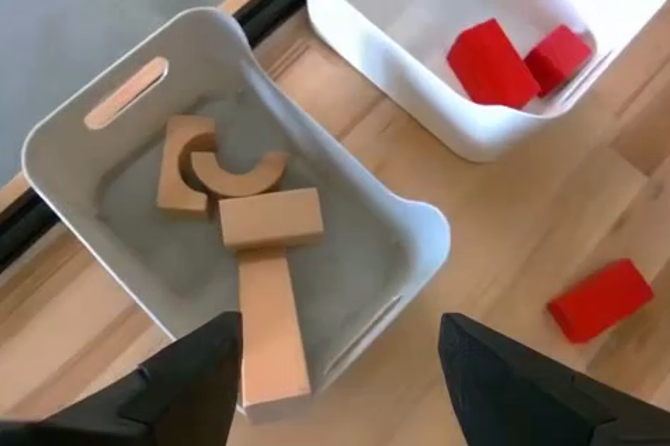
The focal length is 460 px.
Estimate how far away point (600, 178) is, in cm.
32.7
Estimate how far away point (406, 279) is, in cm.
28.7
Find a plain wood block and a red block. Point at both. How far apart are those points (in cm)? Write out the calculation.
Plain wood block: at (271, 219), depth ≈ 28.1 cm
Red block: at (611, 293), depth ≈ 29.5 cm
Offset in the image plane ≈ 22.6 cm
Depth offset = 29.5 - 28.1 = 1.4 cm
Distance = √(offset in the image plane² + depth offset²) = √(22.6² + 1.4²) = 22.6 cm
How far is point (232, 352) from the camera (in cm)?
9.1
